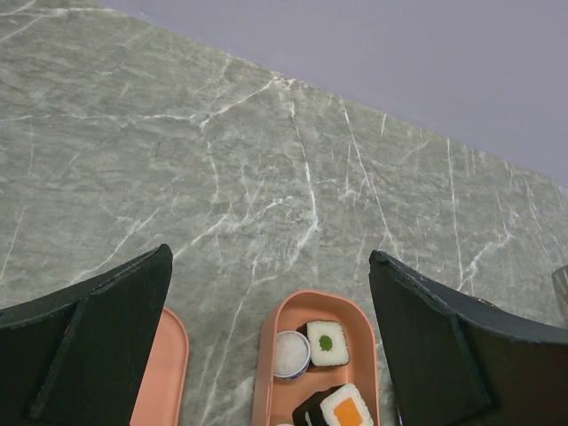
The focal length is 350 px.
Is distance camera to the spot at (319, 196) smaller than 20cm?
No.
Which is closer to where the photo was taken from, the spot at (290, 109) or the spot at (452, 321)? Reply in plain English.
Going with the spot at (452, 321).
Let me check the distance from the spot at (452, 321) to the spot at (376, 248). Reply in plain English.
Just about 37.3cm.
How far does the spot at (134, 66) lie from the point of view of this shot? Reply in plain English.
It's about 42.0cm away.
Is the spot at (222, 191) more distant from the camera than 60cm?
No.
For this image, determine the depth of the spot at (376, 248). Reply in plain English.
44.1cm or so.
